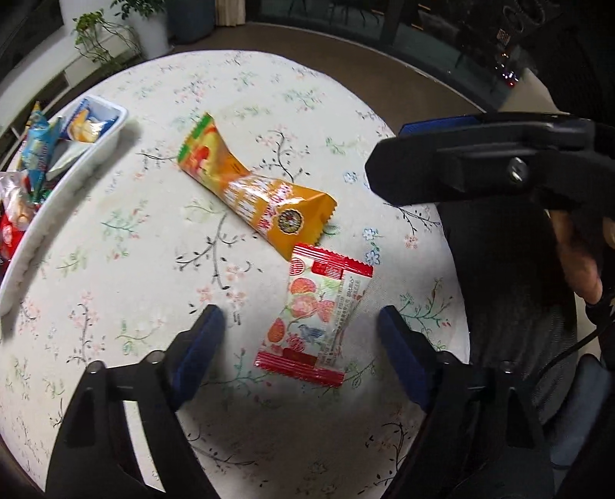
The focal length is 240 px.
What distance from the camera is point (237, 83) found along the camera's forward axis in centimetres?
22.0

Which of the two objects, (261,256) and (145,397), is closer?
(145,397)

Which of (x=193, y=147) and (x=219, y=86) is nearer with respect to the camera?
(x=193, y=147)

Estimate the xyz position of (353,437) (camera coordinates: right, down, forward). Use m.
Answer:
(0.031, 0.106, 0.100)

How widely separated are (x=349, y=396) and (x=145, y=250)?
155 millimetres

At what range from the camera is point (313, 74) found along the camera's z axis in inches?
9.47

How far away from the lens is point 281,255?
0.139 m

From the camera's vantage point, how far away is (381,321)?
0.118 m

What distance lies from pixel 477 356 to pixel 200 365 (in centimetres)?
16.7

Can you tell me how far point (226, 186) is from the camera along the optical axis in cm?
13.6

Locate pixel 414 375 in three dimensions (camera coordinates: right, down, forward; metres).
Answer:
(0.043, 0.048, 0.073)

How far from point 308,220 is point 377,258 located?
0.170ft

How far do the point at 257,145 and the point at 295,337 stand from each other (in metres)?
0.147

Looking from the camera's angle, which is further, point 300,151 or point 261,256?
point 300,151

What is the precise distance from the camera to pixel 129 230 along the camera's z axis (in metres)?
0.140

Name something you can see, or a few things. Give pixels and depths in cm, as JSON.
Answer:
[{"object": "floral-cloth counter", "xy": [127, 245], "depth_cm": 13.6}]

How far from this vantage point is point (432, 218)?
6.52 inches

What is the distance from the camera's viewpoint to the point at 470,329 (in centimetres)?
12.6
